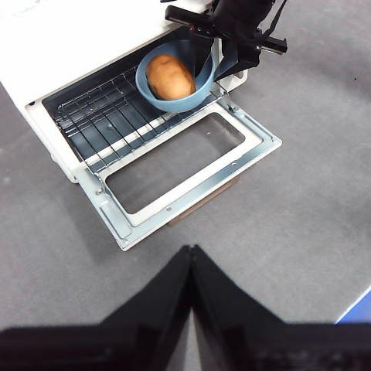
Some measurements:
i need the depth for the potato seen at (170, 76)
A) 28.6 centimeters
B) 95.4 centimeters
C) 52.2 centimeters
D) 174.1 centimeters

C

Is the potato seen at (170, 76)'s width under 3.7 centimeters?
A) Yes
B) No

B

